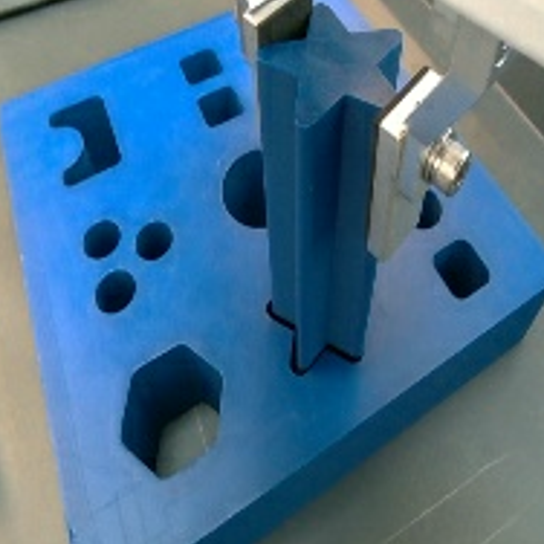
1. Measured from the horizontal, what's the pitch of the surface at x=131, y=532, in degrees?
1 deg
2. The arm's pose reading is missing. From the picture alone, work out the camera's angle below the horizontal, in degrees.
55 deg
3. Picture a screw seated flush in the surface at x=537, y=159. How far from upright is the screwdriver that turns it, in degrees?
0 deg
